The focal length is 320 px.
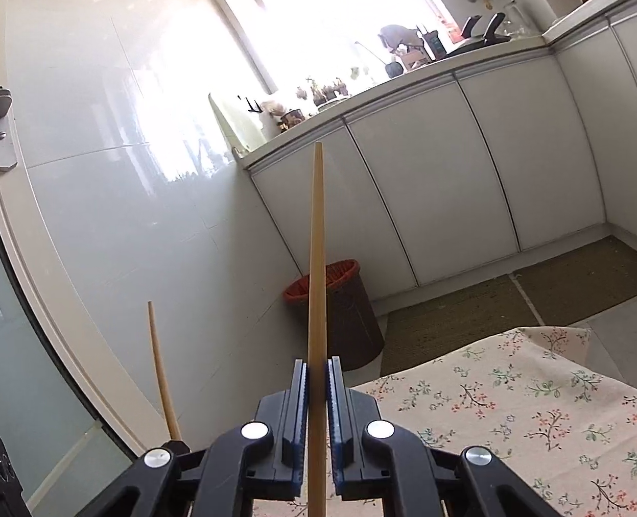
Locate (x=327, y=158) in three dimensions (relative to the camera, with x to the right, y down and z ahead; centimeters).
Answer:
(3.1, -34.0, 103.2)

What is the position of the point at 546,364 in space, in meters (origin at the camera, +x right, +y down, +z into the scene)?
(0.276, 0.118, 0.290)

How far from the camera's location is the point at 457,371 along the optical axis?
369 mm

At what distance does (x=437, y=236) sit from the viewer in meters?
1.021

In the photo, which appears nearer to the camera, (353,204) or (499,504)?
(499,504)

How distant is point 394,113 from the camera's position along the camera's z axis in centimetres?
91.9

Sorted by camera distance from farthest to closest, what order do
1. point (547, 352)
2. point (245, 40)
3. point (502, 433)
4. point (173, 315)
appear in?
point (245, 40) > point (173, 315) > point (547, 352) > point (502, 433)

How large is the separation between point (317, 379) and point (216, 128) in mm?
1134

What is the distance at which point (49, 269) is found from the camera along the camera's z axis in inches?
12.46

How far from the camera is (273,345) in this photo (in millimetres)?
905

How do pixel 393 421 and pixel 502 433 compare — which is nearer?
pixel 502 433

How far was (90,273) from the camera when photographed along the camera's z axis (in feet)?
1.572

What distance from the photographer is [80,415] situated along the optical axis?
29.2cm

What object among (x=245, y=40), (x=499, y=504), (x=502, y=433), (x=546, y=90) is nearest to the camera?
(x=499, y=504)

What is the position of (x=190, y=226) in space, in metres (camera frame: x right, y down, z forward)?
(-0.333, -0.090, 0.776)

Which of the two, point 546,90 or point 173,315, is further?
point 546,90

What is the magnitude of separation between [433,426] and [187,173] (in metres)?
0.852

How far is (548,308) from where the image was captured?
0.738 metres

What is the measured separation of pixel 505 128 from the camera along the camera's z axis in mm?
826

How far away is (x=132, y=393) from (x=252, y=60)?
6.115 ft

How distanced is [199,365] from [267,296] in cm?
36.7

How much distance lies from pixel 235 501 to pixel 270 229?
3.645 ft

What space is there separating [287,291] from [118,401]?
0.726 metres
